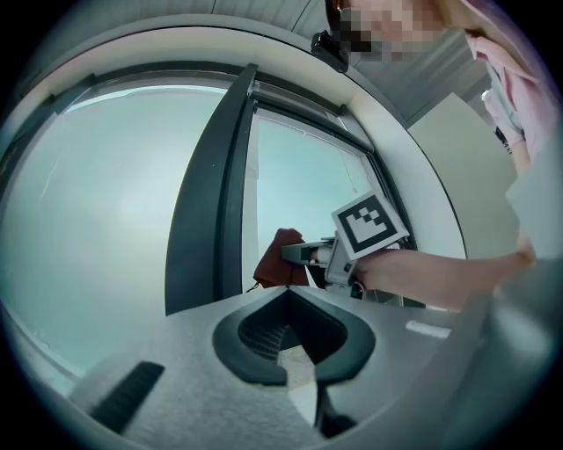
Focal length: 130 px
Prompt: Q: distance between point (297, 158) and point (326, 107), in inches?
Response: 41.6

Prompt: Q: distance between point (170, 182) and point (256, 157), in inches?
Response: 11.7

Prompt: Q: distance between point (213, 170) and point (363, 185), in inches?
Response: 31.4

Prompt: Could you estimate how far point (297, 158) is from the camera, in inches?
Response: 21.9

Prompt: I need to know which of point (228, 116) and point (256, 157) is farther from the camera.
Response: point (256, 157)

